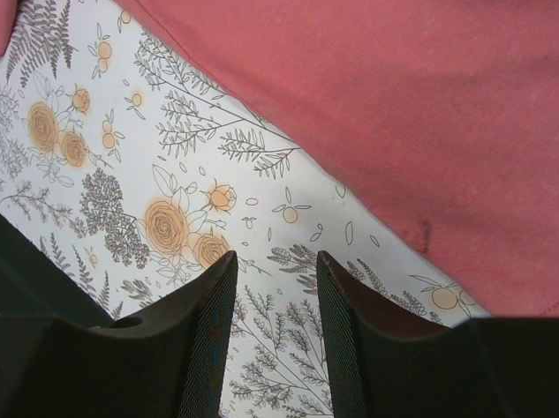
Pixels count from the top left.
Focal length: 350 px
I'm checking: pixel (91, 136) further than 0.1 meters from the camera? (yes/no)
yes

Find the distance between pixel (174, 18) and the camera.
approximately 20.4 centimeters

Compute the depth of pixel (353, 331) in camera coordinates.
approximately 7.3 centimeters

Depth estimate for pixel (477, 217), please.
approximately 15.3 centimeters

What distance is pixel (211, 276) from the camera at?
approximately 11.0 centimeters

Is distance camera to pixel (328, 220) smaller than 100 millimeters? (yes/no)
no

